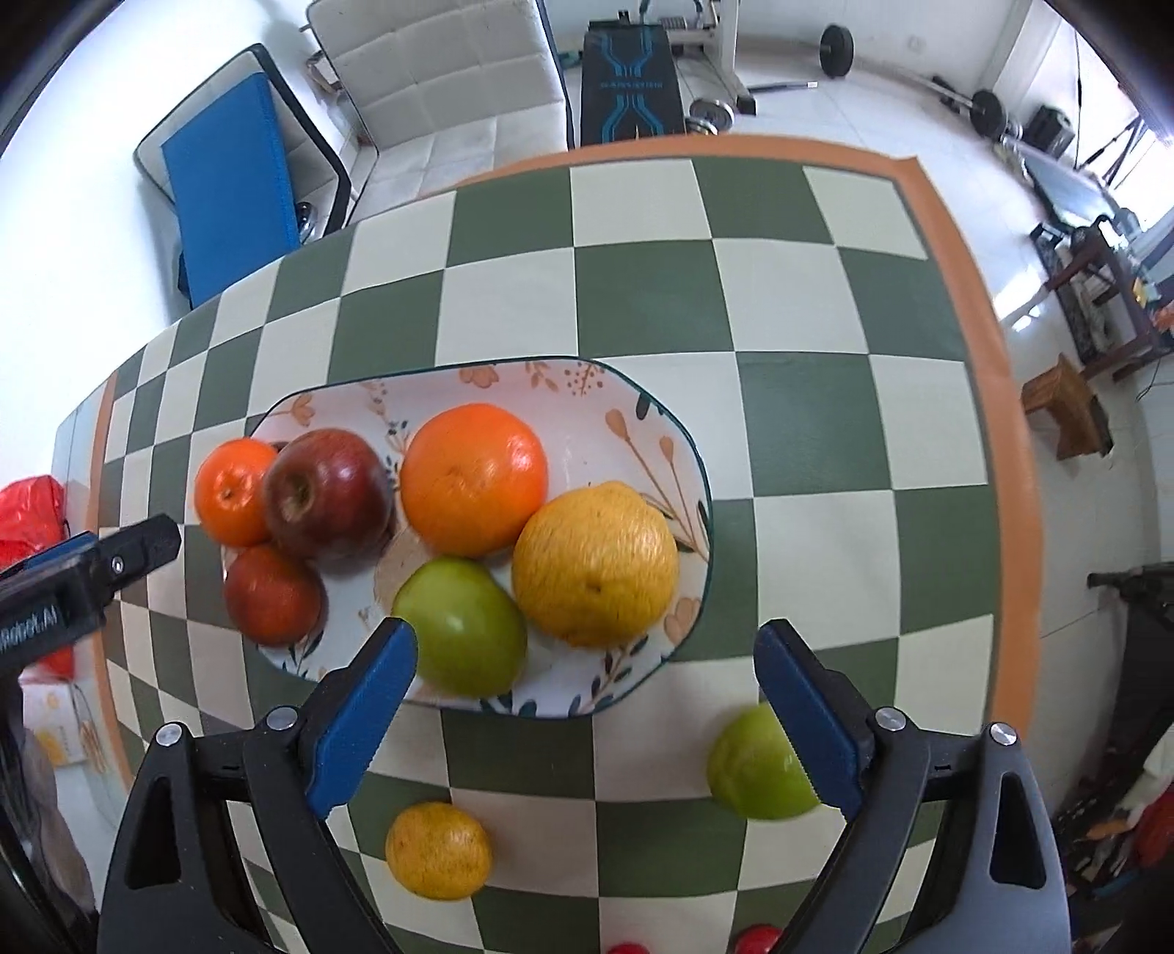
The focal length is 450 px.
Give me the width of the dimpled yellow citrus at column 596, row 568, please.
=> about 5.5 cm
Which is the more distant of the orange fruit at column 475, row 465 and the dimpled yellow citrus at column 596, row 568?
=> the orange fruit
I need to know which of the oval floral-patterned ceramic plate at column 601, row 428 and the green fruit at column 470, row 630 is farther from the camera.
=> the oval floral-patterned ceramic plate
